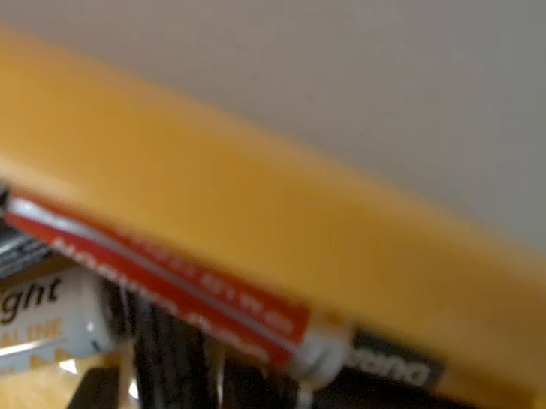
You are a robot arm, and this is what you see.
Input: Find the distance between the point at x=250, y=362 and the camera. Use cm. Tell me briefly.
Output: Maybe 9.2 cm.
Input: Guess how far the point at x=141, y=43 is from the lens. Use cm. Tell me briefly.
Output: I'd say 8.1 cm.
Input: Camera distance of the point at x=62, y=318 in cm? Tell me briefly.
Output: Looks like 7.8 cm.
